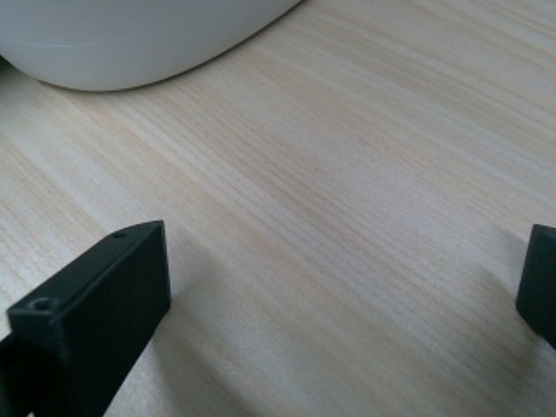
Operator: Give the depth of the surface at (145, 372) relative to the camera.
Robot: Approximately 3.8 in.
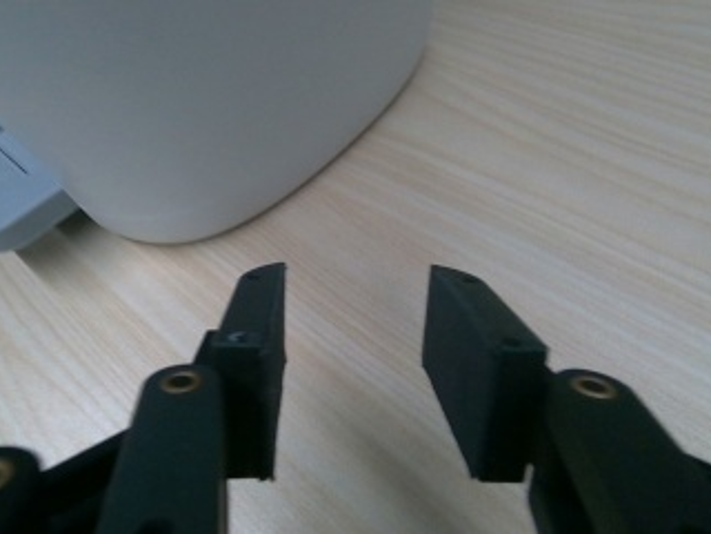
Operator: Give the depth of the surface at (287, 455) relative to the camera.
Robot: Approximately 5.5 in.
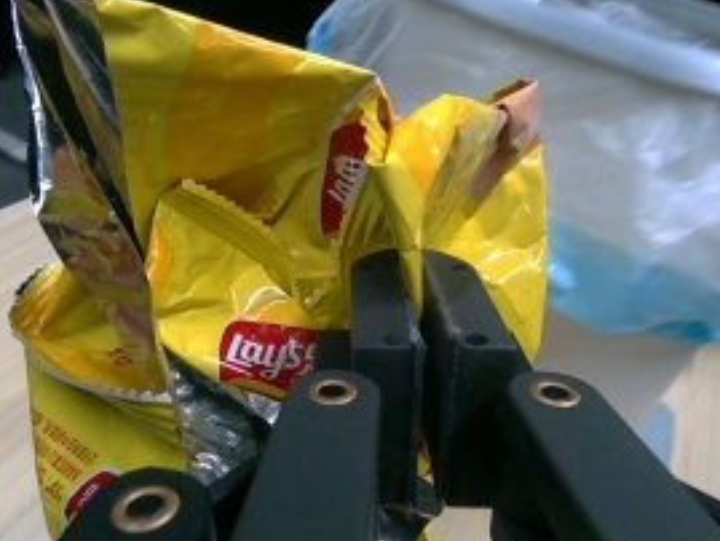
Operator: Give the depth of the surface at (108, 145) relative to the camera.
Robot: Approximately 3.6 in.
